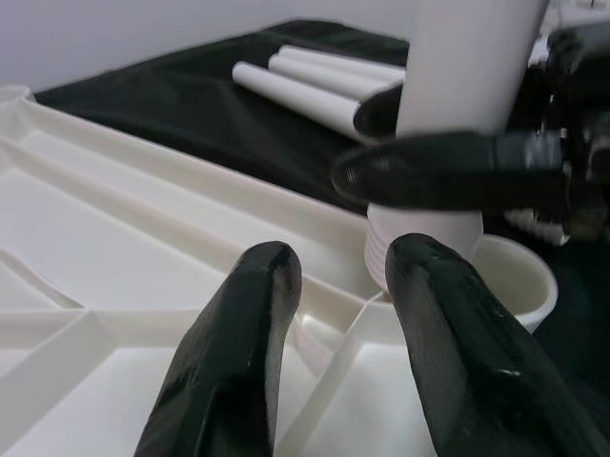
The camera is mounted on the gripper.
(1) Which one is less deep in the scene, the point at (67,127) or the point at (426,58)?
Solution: the point at (426,58)
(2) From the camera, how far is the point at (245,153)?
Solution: 30.0 cm
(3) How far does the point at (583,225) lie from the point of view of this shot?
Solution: 10.8 cm
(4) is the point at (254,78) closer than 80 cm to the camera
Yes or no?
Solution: yes
